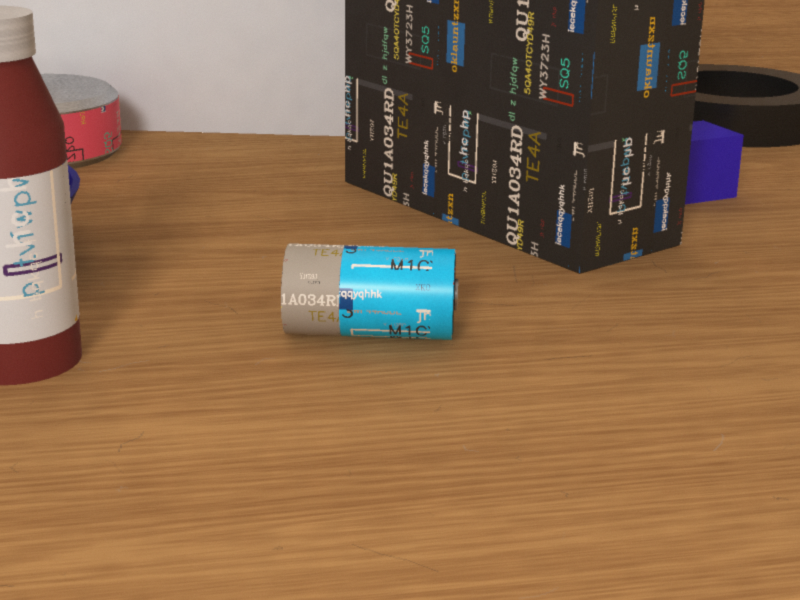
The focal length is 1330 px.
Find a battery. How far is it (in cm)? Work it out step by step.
Position in the image: (369, 291)
Edges: (281, 288), (457, 294)
Apparent size = √((457 - 281)² + (294 - 288)²) = 176 px
Physical size ≈ 6.2 cm
Depth = focal length × physical size / apparent size = 1330 × 6.2 / 176 = 46.9 cm
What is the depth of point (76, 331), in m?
0.458
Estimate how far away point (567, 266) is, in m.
0.556
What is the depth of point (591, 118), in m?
0.527
